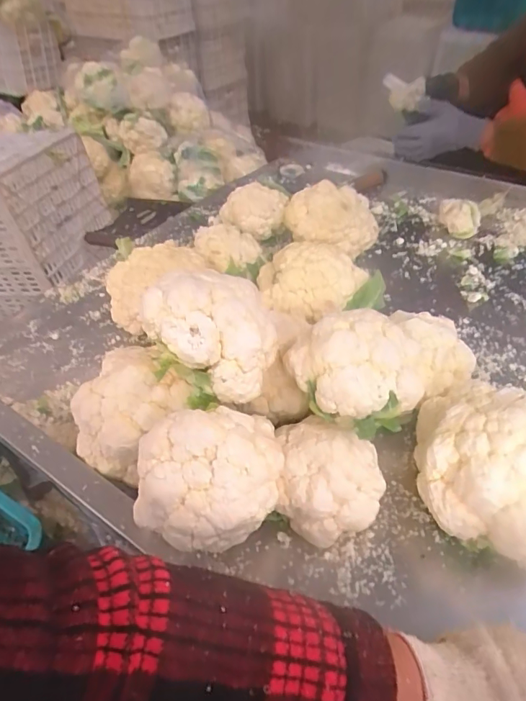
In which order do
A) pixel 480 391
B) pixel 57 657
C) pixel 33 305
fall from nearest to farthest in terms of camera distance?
pixel 57 657, pixel 480 391, pixel 33 305

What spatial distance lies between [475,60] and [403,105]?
0.953 ft

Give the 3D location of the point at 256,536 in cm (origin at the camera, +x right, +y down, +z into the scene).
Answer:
(-0.8, 20.7, 50.2)

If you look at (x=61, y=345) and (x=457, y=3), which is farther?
(x=457, y=3)

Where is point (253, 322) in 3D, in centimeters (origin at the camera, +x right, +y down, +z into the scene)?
(-1.0, -2.9, 46.1)

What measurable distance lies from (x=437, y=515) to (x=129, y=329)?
1.718ft

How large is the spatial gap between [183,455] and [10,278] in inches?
35.49

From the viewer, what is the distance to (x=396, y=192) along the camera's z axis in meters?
1.080

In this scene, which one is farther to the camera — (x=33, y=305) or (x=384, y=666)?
(x=33, y=305)

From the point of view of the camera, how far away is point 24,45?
208.7 centimetres

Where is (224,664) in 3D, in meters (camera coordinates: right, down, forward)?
(-0.023, 0.189, 0.272)

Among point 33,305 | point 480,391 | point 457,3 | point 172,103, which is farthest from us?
point 457,3

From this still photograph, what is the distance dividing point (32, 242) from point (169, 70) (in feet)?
3.627

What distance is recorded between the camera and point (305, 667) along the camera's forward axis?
0.950 feet

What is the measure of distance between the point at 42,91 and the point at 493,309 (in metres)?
2.176

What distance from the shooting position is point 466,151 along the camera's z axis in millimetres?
954

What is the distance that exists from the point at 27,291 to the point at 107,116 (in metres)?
0.713

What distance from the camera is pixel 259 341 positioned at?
0.452 meters

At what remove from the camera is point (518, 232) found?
951 millimetres

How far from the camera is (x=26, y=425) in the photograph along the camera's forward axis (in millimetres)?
550

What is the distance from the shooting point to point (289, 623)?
305 millimetres

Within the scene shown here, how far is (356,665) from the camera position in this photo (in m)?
0.304

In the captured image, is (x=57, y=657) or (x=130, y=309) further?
(x=130, y=309)
